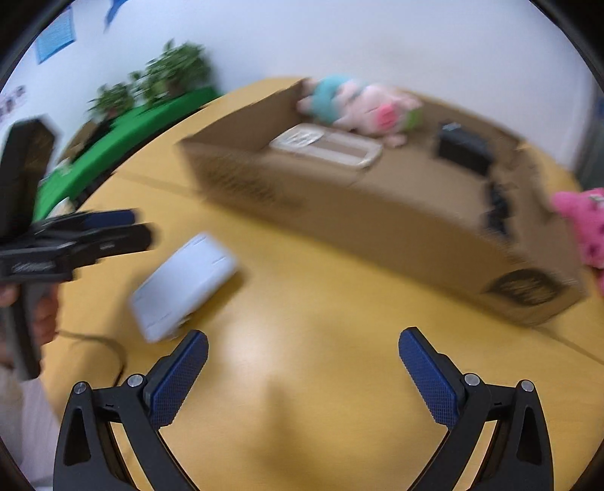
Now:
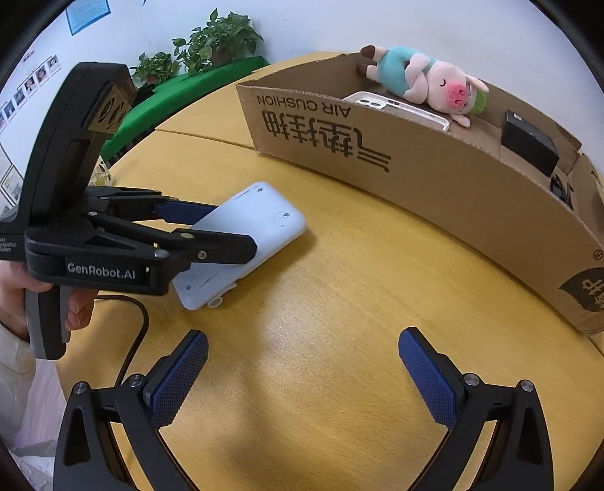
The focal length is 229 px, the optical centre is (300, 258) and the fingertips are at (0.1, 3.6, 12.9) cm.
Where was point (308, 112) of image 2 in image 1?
[233, 169]
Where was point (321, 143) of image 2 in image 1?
[249, 193]
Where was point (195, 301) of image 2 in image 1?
[157, 333]
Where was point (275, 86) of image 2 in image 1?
[207, 141]
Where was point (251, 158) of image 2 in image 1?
[197, 204]
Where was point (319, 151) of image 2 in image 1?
[250, 199]
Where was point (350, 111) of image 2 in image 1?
[265, 169]
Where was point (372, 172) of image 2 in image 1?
[295, 214]
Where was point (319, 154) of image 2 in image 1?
[250, 200]
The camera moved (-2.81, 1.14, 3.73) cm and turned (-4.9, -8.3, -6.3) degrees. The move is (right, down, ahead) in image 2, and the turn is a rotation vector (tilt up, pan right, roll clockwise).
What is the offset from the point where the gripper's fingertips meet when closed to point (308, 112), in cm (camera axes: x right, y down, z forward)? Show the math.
Match in image 1: (233, 169)
Lens distortion: too large to triangulate
Depth ≈ 15.5 cm
Right of the camera ≈ 0.7 cm
Down from the camera ≈ -11.6 cm
From the fingertips = (right, down, depth) - fingertips = (0.7, -11.6, 15.5) - (0.1, 3.6, 12.9) = (0.6, -15.2, 2.6) cm
Would the fingertips close on that exact spot? no
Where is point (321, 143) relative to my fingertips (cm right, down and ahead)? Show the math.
Match in image 1: (249, 193)
Lens distortion: too large to triangulate
Depth ≈ 17.8 cm
Right of the camera ≈ 1.8 cm
Down from the camera ≈ -9.8 cm
From the fingertips = (right, down, depth) - fingertips = (1.8, -9.8, 17.8) - (0.1, 3.6, 12.9) = (1.7, -13.4, 4.9) cm
Would the fingertips close on that exact spot? no
